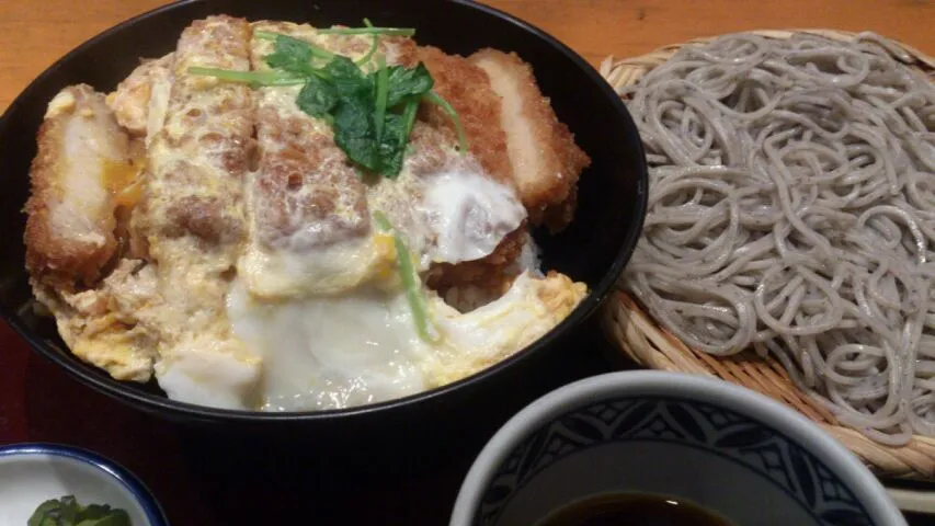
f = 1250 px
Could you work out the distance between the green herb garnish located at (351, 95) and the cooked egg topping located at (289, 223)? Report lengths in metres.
~0.045 m.
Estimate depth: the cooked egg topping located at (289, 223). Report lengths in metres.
~0.306 m.
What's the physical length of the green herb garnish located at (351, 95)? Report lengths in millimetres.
~76 mm.
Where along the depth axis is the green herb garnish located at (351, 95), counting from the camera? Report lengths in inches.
~13.1 in.
